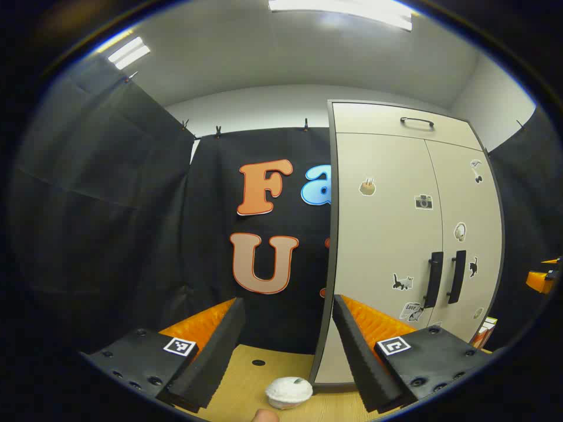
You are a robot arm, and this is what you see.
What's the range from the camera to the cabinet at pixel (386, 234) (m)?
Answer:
about 0.345 m
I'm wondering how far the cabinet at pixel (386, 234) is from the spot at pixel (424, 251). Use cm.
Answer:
about 10.5 cm
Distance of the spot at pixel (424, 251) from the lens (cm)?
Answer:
about 30.9 cm
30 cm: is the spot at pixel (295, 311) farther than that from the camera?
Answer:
yes
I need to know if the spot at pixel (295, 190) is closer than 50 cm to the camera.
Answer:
no
